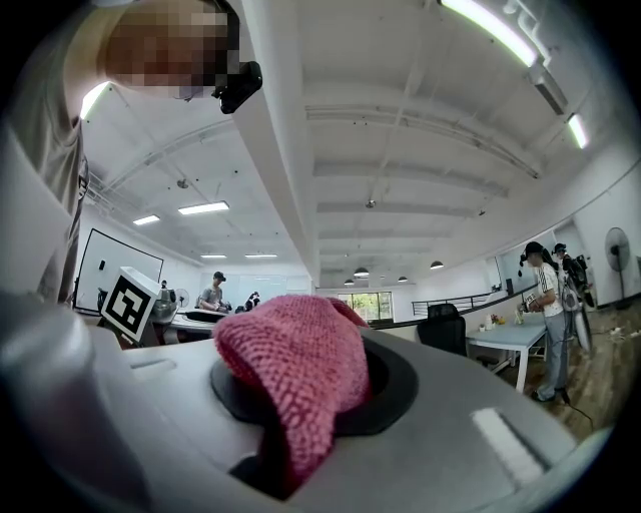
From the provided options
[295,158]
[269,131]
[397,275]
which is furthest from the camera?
[397,275]

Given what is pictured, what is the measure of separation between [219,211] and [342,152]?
371.2 centimetres

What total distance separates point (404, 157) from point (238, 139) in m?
2.94

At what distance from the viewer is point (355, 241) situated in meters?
5.75

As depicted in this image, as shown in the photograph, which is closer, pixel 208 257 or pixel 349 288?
pixel 208 257

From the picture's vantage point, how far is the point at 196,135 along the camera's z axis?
1.58 metres

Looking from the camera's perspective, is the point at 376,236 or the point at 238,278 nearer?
the point at 376,236

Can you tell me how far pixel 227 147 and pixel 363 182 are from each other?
9.143ft

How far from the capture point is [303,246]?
8.349 ft

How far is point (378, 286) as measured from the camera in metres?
7.28

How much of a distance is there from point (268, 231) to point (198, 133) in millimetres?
3862

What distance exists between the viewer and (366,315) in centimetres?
707.3

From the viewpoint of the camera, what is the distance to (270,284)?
6112 mm

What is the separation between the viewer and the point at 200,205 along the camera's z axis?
227.4 centimetres

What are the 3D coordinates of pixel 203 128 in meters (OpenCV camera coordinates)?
(-1.690, -1.784, 1.504)

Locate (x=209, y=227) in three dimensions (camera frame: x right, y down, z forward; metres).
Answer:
(-3.975, -0.838, 4.736)

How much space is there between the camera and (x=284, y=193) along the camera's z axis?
1.28 m
